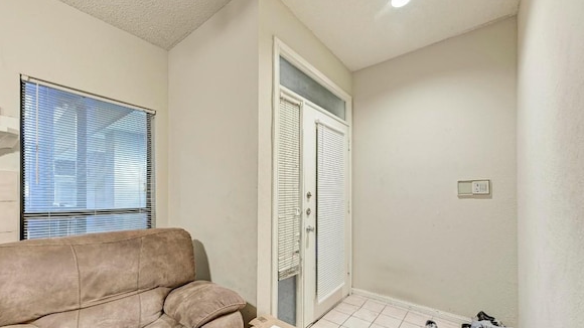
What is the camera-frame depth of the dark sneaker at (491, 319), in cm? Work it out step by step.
Opposite edges: (475, 317), (503, 325)
Real size across the view ≈ 24.4 cm
Apparent size = √((503 − 475)² + (325 − 317)²) = 29 px
Focal length ≈ 240 px
Distance from the camera = focal length × real size ÷ apparent size = 240 × 24.4 ÷ 29 = 201.9 cm
